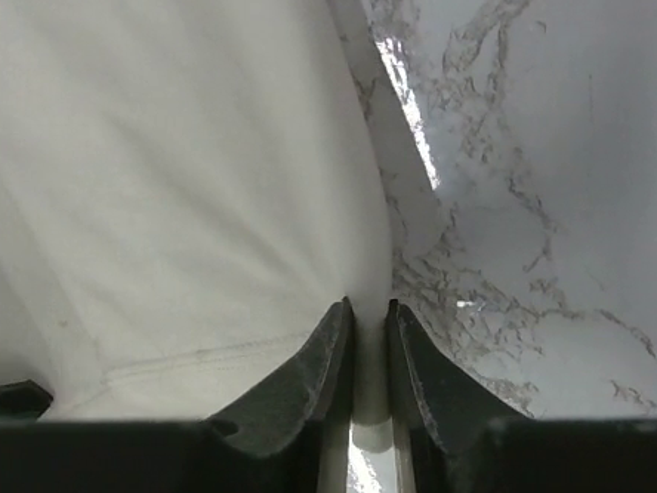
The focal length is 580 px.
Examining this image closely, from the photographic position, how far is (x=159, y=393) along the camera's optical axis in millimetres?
215

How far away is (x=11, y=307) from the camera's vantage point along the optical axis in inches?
9.18

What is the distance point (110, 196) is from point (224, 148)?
0.047 m

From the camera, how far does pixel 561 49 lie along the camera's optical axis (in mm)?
117

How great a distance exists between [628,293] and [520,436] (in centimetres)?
11.5

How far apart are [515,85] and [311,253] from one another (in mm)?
67

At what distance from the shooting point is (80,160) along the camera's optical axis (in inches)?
7.11

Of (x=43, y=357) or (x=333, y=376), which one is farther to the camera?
(x=43, y=357)

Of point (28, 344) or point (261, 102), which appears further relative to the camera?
point (28, 344)

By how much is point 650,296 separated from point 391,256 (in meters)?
0.064

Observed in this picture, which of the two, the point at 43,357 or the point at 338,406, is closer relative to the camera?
the point at 338,406

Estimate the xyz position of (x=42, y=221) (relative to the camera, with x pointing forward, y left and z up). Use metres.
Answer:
(0.200, 0.095, 0.008)

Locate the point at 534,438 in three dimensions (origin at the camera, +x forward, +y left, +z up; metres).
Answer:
(0.033, -0.012, -0.011)

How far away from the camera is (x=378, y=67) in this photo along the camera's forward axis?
0.136m

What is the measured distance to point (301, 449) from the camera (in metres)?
0.060

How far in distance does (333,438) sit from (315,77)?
0.082 metres

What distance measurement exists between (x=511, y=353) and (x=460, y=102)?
0.223 feet

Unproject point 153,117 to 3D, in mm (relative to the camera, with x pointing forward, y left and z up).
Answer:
(162, 48, 35)

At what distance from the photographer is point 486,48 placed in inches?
4.87

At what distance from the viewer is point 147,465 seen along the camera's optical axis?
3.4 centimetres

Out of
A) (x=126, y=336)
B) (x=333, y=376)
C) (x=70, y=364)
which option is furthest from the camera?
(x=70, y=364)

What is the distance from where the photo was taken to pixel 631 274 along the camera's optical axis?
0.426 feet

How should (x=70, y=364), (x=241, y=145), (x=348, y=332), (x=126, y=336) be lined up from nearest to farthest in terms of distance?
1. (x=348, y=332)
2. (x=241, y=145)
3. (x=126, y=336)
4. (x=70, y=364)
